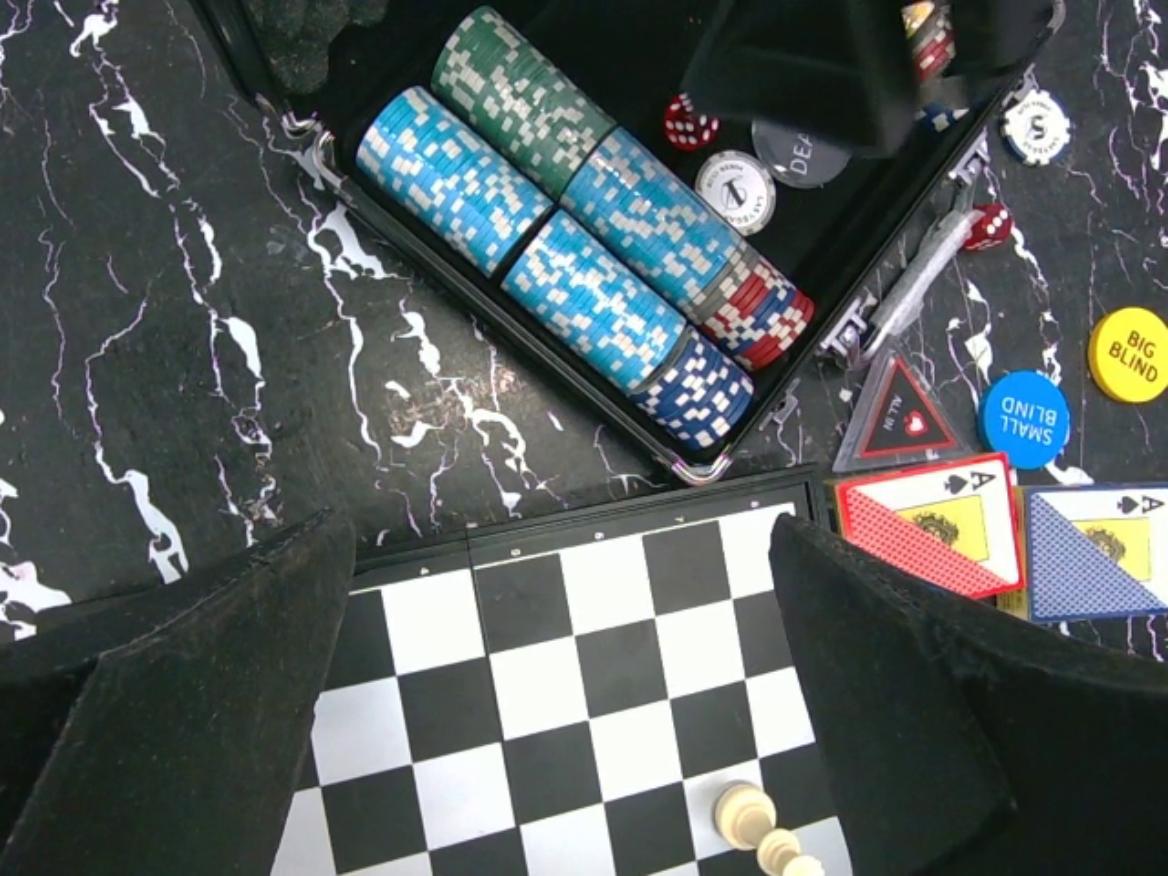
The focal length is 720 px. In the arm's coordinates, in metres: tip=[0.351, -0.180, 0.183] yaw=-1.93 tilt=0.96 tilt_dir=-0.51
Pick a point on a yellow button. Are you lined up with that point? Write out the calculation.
Yellow button: at (1128, 338)
Spot straight below the gripper: (486, 512)
Error right in the image ≈ 0.335 m
Error up in the image ≈ 0.090 m
Image right, in the arm's axes = (cos(yaw), sin(yaw)) = (cos(-1.93), sin(-1.93)) = (-0.352, -0.936)
Image up, in the arm's axes = (-sin(yaw), cos(yaw)) = (0.936, -0.352)
Move = error right × image right + error up × image up = 0.335 × (-0.352, -0.936) + 0.090 × (0.936, -0.352) = (-0.034, -0.345) m
New position = tip + move = (0.351, -0.180) + (-0.034, -0.345) = (0.317, -0.525) m
Length of the move = √((-0.034)² + (-0.345)²) = 0.347 m
Lined up (within 0.02 m)? 0.347 ≥ 0.02, so no
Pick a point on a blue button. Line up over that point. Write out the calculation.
Blue button: at (1024, 418)
Spot straight below the gripper: (486, 512)
Error right in the image ≈ 0.270 m
Error up in the image ≈ 0.047 m
Image right, in the arm's axes = (cos(yaw), sin(yaw)) = (cos(-1.93), sin(-1.93)) = (-0.352, -0.936)
Image up, in the arm's axes = (-sin(yaw), cos(yaw)) = (0.936, -0.352)
Move = error right × image right + error up × image up = 0.270 × (-0.352, -0.936) + 0.047 × (0.936, -0.352) = (-0.051, -0.269) m
New position = tip + move = (0.351, -0.180) + (-0.051, -0.269) = (0.300, -0.449) m
Length of the move = √((-0.051)² + (-0.269)²) = 0.274 m
Lined up already (within 0.02 m)? 0.274 ≥ 0.02, so no
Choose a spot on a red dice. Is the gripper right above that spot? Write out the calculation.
Red dice: at (991, 232)
Spot straight below the gripper: (486, 512)
Error right in the image ≈ 0.241 m
Error up in the image ≈ 0.135 m
Image right, in the arm's axes = (cos(yaw), sin(yaw)) = (cos(-1.93), sin(-1.93)) = (-0.352, -0.936)
Image up, in the arm's axes = (-sin(yaw), cos(yaw)) = (0.936, -0.352)
Move = error right × image right + error up × image up = 0.241 × (-0.352, -0.936) + 0.135 × (0.936, -0.352) = (0.042, -0.273) m
New position = tip + move = (0.351, -0.180) + (0.042, -0.273) = (0.393, -0.453) m
Length of the move = √(0.042² + (-0.273)²) = 0.276 m
Lined up (within 0.02 m)? 0.276 ≥ 0.02, so no
